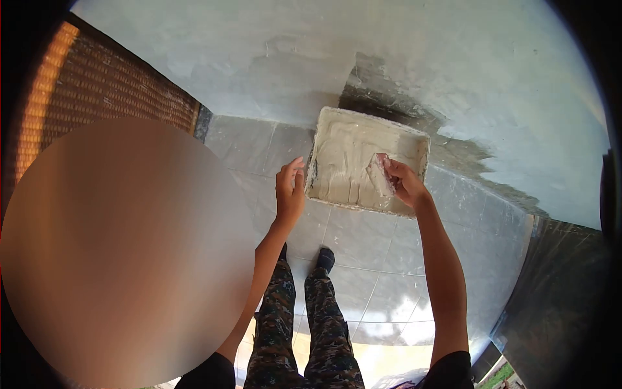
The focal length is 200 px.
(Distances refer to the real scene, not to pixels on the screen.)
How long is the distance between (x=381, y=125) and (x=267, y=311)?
78.7 cm

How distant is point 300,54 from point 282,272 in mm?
927

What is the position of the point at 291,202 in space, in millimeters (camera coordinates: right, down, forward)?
(-39, 6, 403)

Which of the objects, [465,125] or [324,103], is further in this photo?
[324,103]

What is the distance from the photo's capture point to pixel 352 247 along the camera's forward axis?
1.090 meters

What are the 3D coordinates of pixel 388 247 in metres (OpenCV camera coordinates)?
(0.466, 0.288, 1.099)

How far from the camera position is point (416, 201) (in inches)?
15.48

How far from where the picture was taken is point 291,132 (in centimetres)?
103.9

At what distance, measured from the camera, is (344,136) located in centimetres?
56.3

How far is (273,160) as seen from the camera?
104.2cm

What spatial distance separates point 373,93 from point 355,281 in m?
1.000

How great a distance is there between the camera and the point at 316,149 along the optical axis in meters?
0.561

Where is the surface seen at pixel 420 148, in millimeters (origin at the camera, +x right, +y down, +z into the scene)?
(374, -174, 586)

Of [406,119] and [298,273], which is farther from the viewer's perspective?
[298,273]

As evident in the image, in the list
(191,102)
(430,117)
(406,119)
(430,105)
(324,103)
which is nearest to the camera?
(430,105)

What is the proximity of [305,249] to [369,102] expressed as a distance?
0.833 meters

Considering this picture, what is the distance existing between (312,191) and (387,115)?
373 mm

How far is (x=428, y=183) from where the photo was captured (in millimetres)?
1082

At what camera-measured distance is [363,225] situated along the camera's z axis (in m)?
1.073

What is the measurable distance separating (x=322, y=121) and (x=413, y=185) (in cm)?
32.6

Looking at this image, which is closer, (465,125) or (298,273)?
(465,125)

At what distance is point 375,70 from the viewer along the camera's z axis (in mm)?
379

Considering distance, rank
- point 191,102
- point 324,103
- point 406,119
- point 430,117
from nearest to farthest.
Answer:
1. point 430,117
2. point 406,119
3. point 324,103
4. point 191,102
